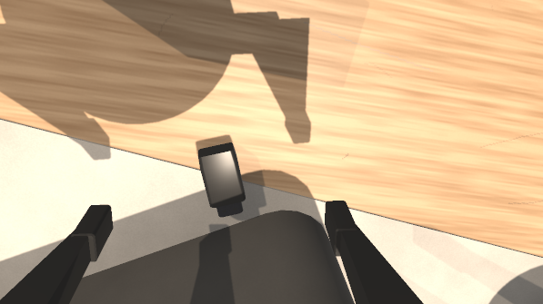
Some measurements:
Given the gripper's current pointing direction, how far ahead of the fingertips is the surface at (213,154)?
2.7 centimetres
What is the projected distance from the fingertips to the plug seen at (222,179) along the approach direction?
2.8 centimetres
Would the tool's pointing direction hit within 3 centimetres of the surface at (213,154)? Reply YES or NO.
YES
